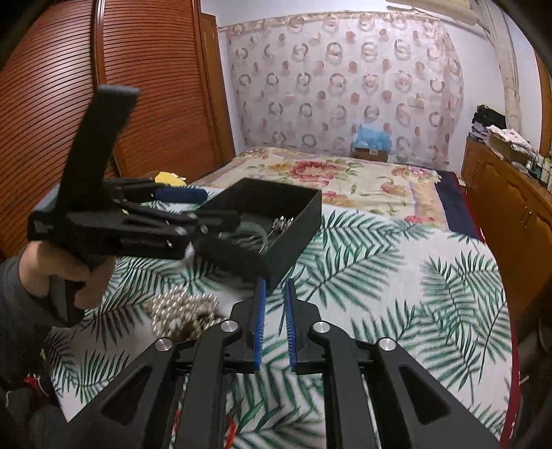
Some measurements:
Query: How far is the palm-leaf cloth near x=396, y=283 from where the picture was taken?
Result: 19.7 centimeters
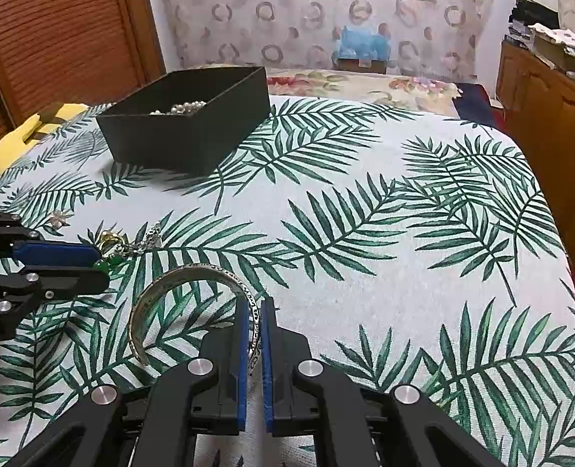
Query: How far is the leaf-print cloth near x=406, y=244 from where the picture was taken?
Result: 18.1 centimeters
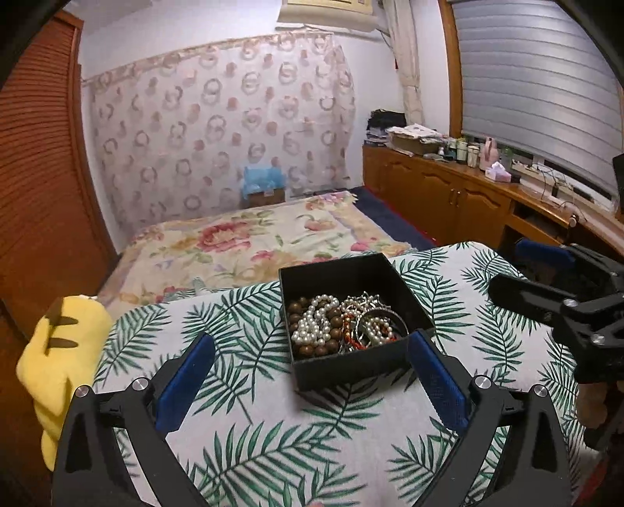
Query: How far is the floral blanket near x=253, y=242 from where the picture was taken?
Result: 103.6 centimeters
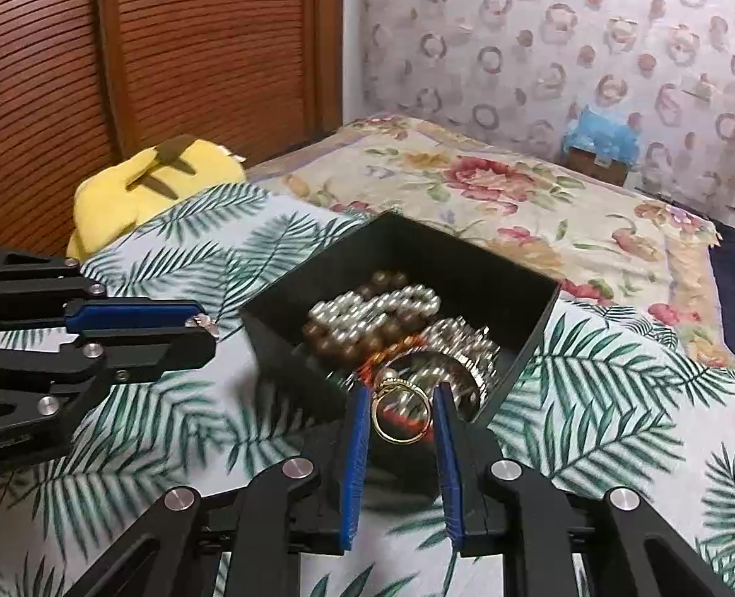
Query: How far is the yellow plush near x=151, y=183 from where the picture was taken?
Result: 61.6 centimeters
